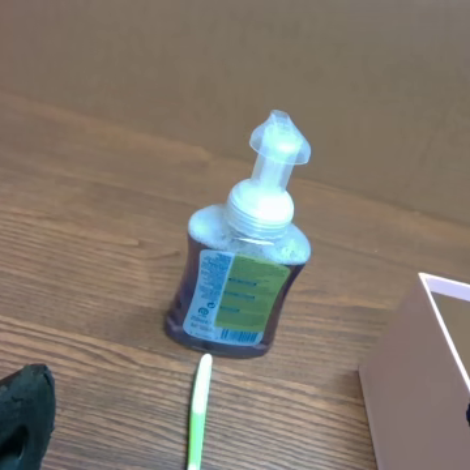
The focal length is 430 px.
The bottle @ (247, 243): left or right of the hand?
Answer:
Left.
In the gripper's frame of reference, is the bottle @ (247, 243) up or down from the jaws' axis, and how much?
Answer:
Down: 4.4 centimetres.
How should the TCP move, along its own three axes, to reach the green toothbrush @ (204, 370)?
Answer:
Left: 4.1 centimetres, down: 13.3 centimetres, forward: 14.5 centimetres.
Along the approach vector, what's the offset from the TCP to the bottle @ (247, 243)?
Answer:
Approx. 15.8 centimetres.
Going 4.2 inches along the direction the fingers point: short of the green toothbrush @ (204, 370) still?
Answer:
Yes.
